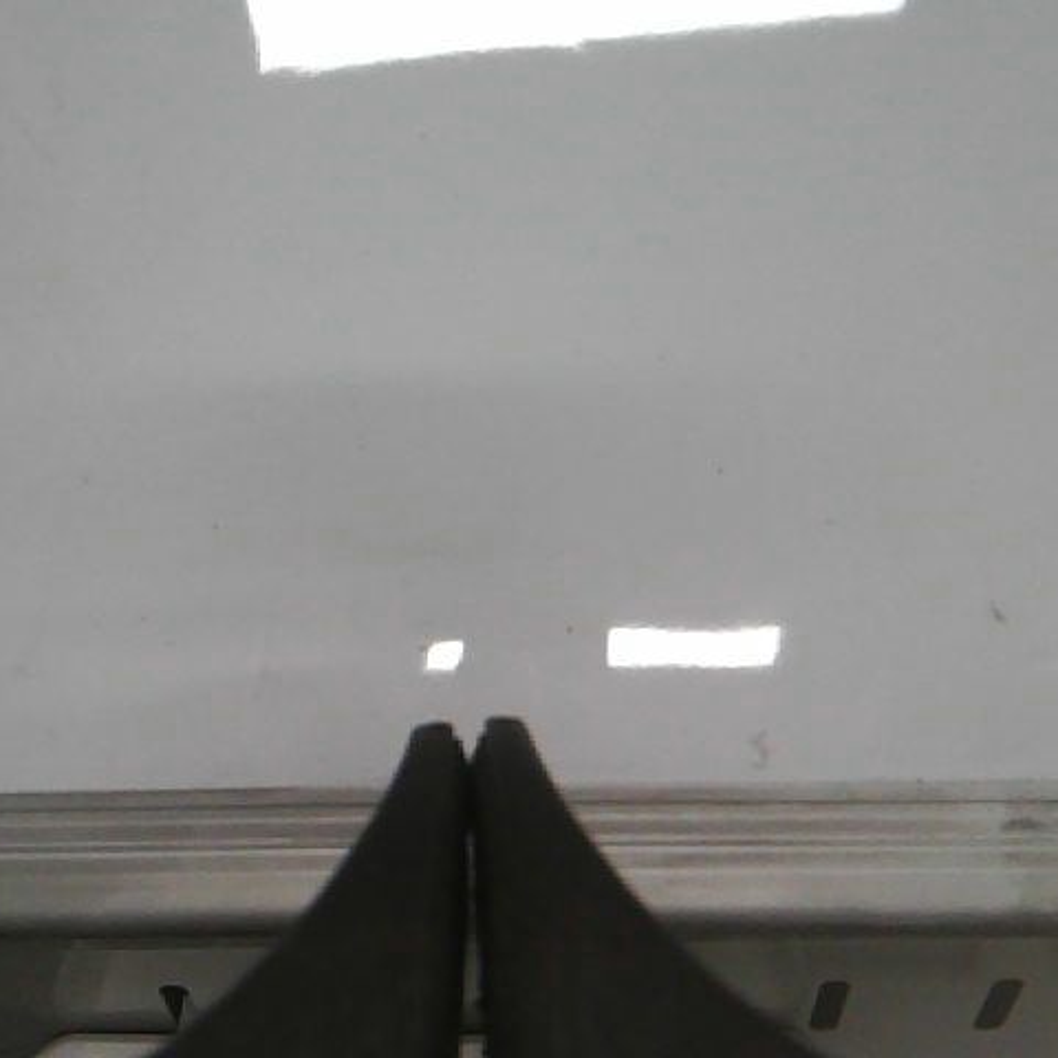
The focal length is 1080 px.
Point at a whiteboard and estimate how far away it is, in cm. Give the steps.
Position in the image: (417, 397)
Opposite edges: (458, 62), (458, 724)
Apparent size = 724 - 62 = 662 px
Real size ≈ 10.4 cm
Depth = focal length * real size / apparent size = 1080 * 10.4 / 662 = 17.0 cm
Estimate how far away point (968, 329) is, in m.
0.167
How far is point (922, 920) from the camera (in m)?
0.157
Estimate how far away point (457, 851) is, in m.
0.086
